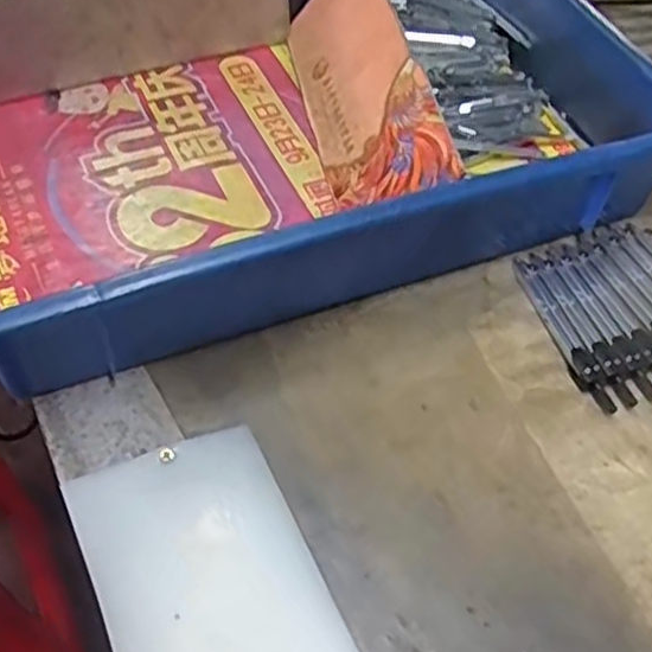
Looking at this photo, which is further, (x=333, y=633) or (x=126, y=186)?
(x=126, y=186)

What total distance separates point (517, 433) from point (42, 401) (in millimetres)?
243

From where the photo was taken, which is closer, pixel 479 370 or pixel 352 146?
pixel 479 370

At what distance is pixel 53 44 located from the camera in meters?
0.506

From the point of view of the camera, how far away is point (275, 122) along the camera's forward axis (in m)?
0.531

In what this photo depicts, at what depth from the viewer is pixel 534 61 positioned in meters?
0.568

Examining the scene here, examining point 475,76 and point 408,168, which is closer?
point 408,168

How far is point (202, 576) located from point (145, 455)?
70 millimetres

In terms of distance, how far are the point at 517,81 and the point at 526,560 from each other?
0.343m

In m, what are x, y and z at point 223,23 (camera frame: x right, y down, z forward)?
(-0.070, -0.207, 0.561)

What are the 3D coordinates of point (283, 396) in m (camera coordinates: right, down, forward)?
(-0.022, 0.037, 0.408)

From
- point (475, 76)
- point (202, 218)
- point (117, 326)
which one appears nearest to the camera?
point (117, 326)

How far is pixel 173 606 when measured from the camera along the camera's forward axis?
12.86 inches

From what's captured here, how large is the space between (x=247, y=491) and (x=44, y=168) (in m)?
0.252

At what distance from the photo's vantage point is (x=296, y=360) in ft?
1.392

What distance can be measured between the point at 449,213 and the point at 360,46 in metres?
0.155

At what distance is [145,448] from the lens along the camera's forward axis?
0.383 meters

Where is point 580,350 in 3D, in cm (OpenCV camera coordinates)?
(13.9, 1.4, 43.2)

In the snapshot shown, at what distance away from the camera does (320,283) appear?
1.366 feet

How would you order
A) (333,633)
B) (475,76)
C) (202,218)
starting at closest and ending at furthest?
1. (333,633)
2. (202,218)
3. (475,76)

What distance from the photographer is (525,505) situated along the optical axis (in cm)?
37.9

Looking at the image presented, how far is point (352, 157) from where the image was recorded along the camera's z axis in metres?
0.488

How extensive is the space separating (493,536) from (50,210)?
1.026ft
